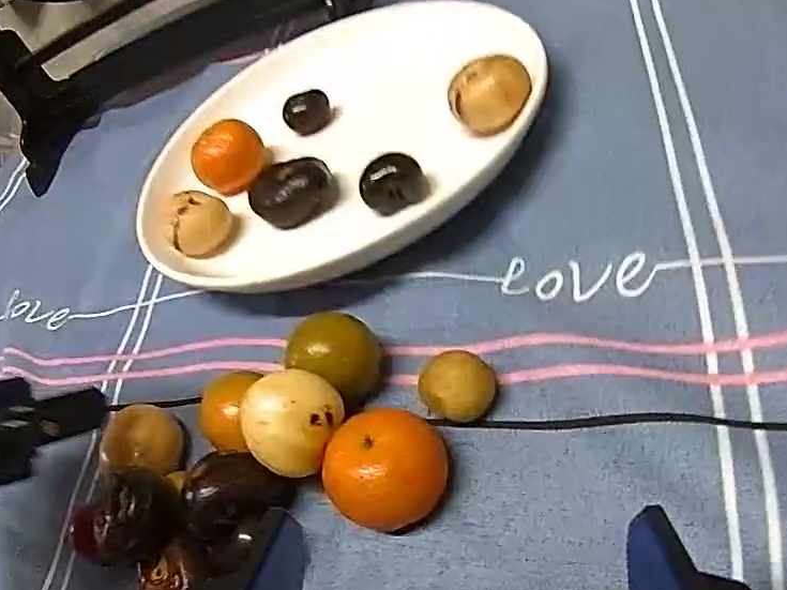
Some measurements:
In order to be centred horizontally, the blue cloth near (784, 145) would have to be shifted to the left.
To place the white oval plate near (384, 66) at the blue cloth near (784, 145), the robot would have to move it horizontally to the right in the image.
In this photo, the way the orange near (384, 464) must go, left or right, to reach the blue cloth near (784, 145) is right.
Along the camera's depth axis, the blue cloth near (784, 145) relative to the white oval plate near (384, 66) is closer.
